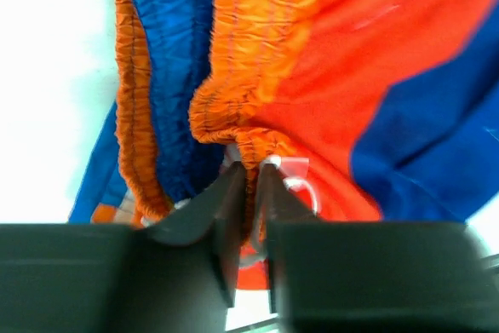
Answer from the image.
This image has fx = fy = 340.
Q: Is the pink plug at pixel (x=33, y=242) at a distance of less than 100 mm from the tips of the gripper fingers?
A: can't see any pink plug
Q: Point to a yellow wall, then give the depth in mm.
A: not in the image
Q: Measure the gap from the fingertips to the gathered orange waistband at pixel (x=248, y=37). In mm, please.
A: 57
